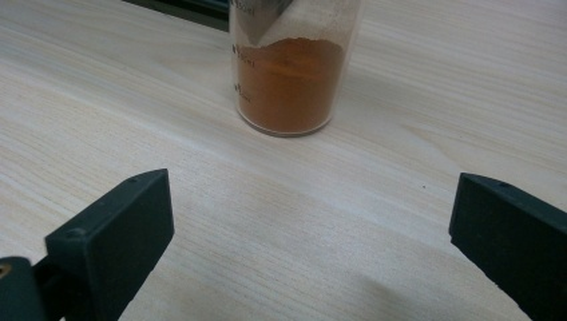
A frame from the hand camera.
nearest pick (the point at (115, 115), the point at (114, 56)) - The point at (115, 115).
depth to the point at (432, 179) - 19.0 cm.
the point at (189, 130)/the point at (449, 83) farther from lens - The point at (449, 83).
